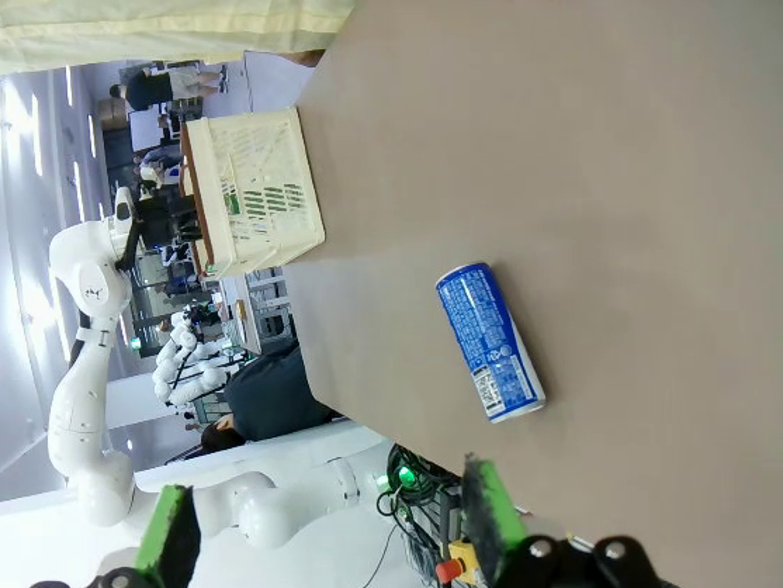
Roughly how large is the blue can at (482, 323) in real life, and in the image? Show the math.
True size ~ 13.3 cm
Edges: (461, 268), (519, 415)
Size in the image = sqrt((519 - 461)**2 + (415 - 268)**2) = 158 px
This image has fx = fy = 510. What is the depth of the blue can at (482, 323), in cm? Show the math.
Distance from the camera = focal length * true size / size in the image = 510 * 13.3 / 158 = 42.9 cm
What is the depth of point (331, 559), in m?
1.976
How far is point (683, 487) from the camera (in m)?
0.276
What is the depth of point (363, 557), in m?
2.017
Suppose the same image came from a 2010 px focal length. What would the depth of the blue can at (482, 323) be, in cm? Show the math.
Distance from the camera = focal length * true size / size in the image = 2010 * 13.3 / 158 = 169.2 cm
